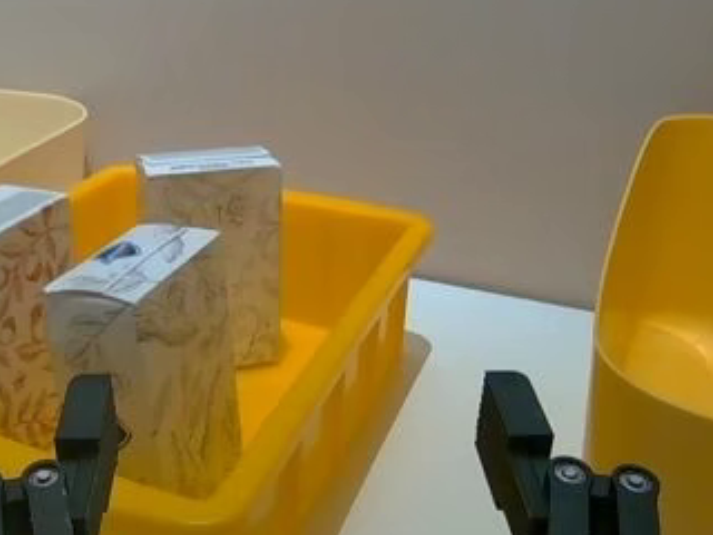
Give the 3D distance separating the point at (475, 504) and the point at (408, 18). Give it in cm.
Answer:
around 26.0 centimetres
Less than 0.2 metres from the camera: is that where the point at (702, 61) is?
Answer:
no
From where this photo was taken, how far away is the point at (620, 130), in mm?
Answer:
around 474 millimetres
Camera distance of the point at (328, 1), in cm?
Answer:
around 48.7 centimetres
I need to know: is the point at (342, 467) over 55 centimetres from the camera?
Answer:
no
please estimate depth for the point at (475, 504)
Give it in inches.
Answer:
around 14.1 inches
